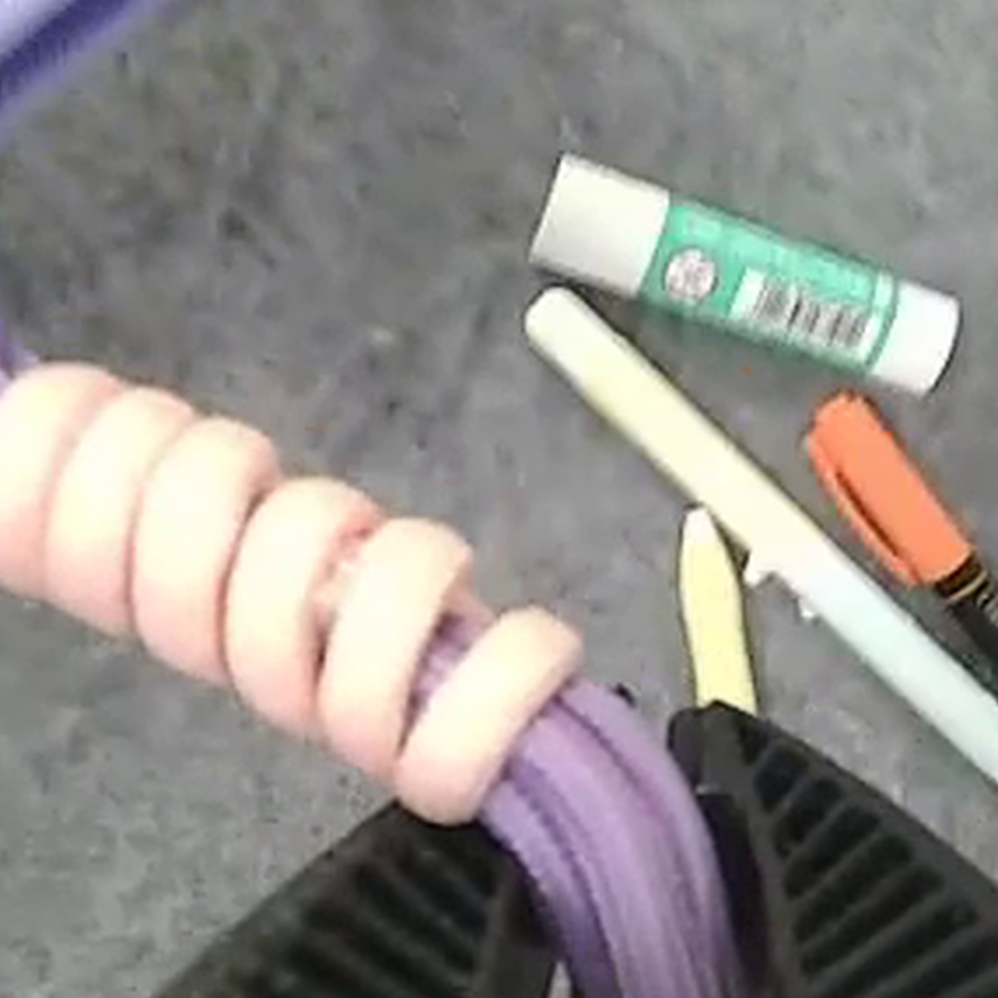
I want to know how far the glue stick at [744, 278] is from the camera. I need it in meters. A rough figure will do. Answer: approximately 0.30 m
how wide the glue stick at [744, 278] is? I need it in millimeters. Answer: approximately 20 mm
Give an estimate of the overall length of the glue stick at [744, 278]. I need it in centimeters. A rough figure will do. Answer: approximately 8 cm
